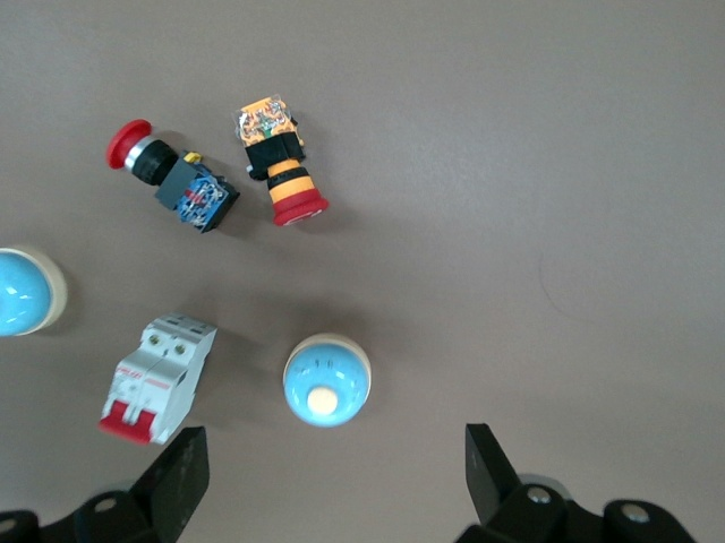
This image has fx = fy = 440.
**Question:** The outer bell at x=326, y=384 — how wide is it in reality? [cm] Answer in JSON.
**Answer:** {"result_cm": 5.9}

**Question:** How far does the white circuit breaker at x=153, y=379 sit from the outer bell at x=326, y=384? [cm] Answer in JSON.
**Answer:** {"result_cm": 10.7}

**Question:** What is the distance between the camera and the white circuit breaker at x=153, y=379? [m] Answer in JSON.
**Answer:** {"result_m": 0.265}

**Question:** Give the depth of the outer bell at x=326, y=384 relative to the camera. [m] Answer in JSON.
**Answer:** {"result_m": 0.290}

